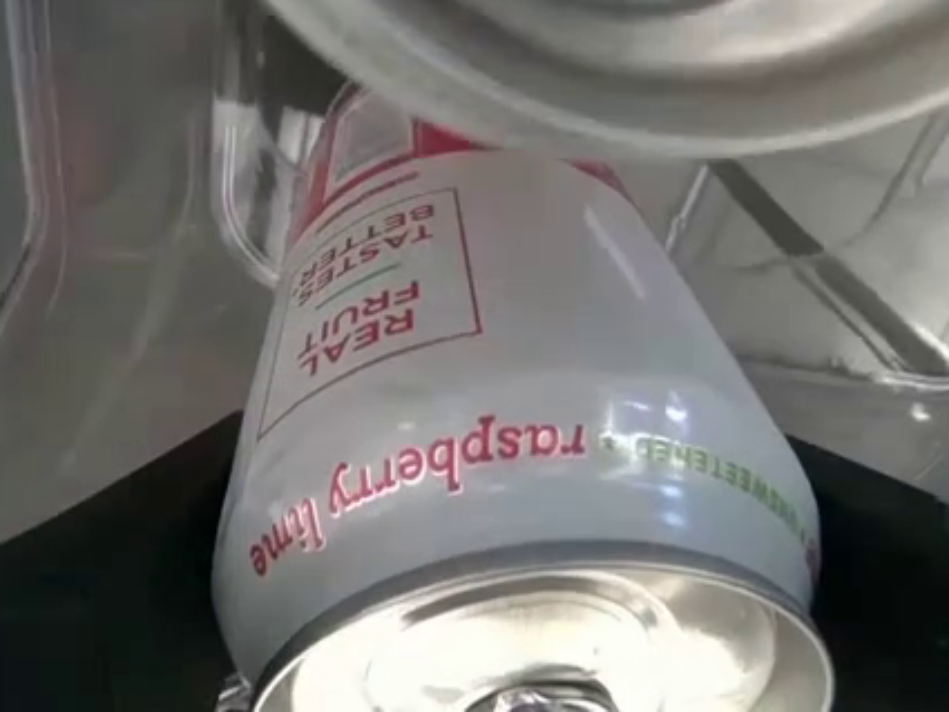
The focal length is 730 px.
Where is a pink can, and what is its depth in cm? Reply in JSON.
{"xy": [501, 469], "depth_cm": 6.5}
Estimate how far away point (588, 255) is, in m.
0.083
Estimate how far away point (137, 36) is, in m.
0.154
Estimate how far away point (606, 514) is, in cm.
6.3
